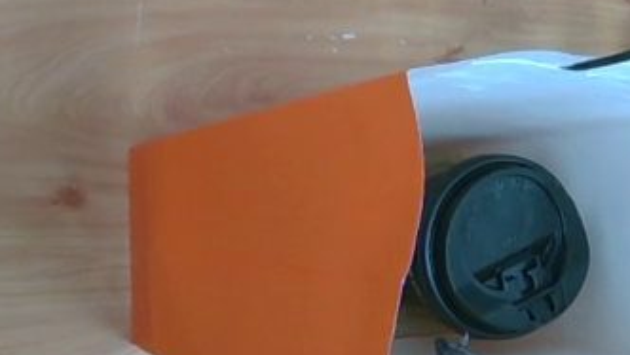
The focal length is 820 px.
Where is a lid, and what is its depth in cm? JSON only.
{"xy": [503, 249], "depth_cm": 38.5}
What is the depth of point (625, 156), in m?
0.355
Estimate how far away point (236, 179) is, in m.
0.305
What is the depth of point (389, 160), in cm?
21.2
